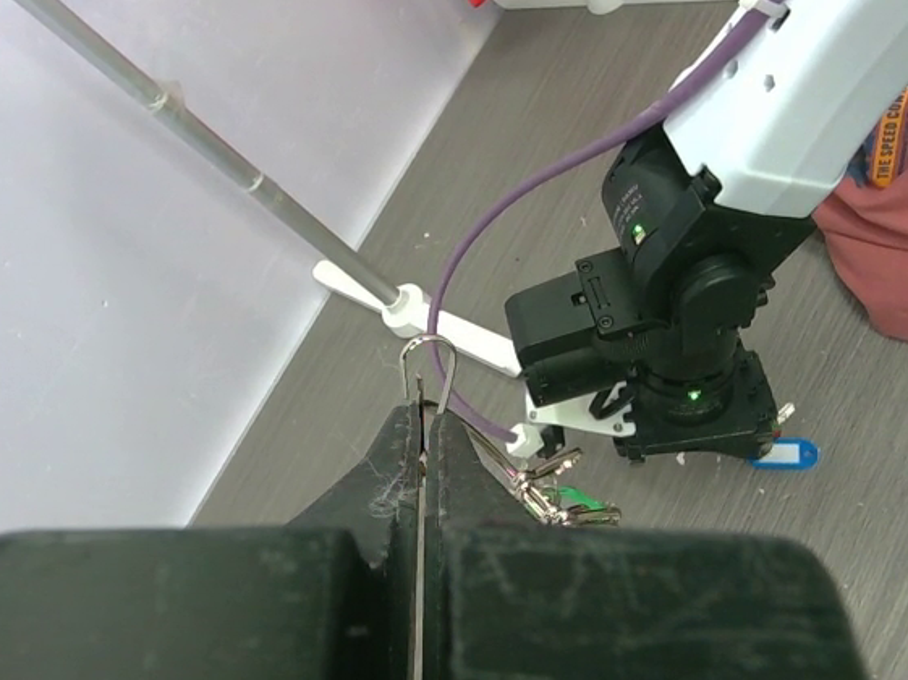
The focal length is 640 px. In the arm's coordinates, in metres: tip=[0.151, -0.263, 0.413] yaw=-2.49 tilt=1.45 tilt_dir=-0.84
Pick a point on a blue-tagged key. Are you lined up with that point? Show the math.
Blue-tagged key: at (793, 452)
Spot straight below the gripper: (749, 626)
Gap right in the image ≈ 0.058 m
Gap up in the image ≈ 0.112 m
Image right, in the arm's axes = (cos(yaw), sin(yaw)) = (cos(-2.49), sin(-2.49)) = (-0.795, -0.606)
Image up, in the arm's axes = (-sin(yaw), cos(yaw)) = (0.606, -0.795)
Move = gap right × image right + gap up × image up = 0.058 × (-0.795, -0.606) + 0.112 × (0.606, -0.795) = (0.022, -0.124) m
Target = tip + move = (0.151, -0.263) + (0.022, -0.124) = (0.173, -0.387) m
Length of the move = √(0.022² + (-0.124)²) = 0.126 m
Lined up (within 0.02 m)? 0.126 ≥ 0.02, so no
